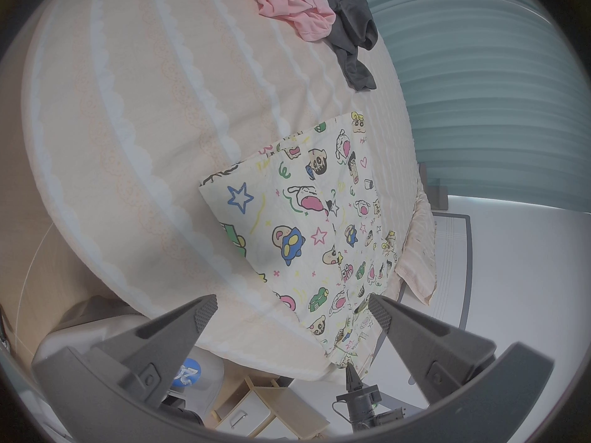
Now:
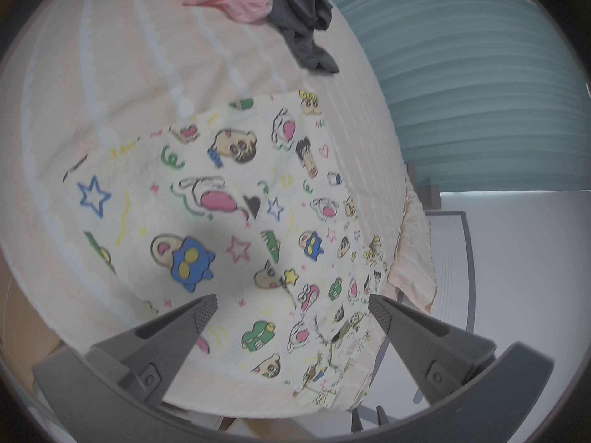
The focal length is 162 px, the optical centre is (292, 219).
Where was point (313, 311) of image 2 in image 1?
[347, 284]
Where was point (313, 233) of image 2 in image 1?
[353, 226]
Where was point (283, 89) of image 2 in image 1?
[340, 110]
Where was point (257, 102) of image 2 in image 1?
[328, 124]
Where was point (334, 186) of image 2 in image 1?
[368, 190]
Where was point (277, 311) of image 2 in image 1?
[330, 281]
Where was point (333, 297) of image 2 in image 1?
[359, 277]
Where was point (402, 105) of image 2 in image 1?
[420, 108]
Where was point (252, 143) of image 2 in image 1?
[324, 158]
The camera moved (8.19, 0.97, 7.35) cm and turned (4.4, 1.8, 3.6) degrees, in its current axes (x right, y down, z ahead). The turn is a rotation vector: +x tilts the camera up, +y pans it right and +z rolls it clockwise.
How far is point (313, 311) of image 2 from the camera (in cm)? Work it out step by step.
Same point in image 1: (347, 284)
Lens distortion: too large to triangulate
Estimated depth ≈ 23.6 cm
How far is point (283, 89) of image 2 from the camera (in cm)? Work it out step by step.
Same point in image 1: (340, 110)
Lens distortion: too large to triangulate
Estimated depth ≈ 20.3 cm
